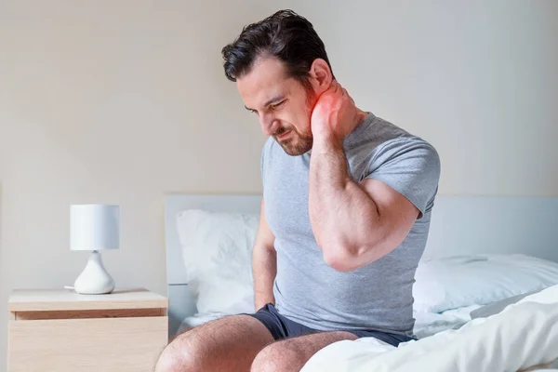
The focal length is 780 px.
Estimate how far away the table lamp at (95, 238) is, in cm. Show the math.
Endpoints: (94, 203), (94, 294)
Physical size ≈ 33.6 cm
Size in pixels = 294 − 203 = 91 px
Depth = focal length × physical size / size in pixels = 780 × 33.6 / 91 = 288.0 cm
